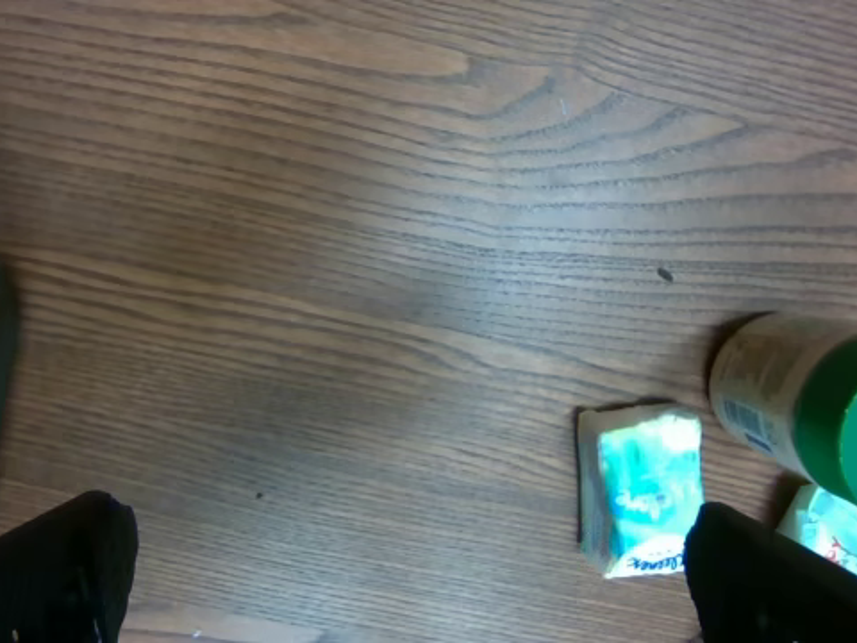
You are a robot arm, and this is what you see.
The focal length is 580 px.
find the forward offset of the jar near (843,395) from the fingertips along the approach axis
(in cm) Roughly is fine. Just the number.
10
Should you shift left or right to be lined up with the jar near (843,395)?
right
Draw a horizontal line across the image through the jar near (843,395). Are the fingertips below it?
yes
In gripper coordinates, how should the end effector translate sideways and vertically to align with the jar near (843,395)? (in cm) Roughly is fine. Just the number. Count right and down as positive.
15, 4
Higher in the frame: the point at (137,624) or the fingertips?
the fingertips
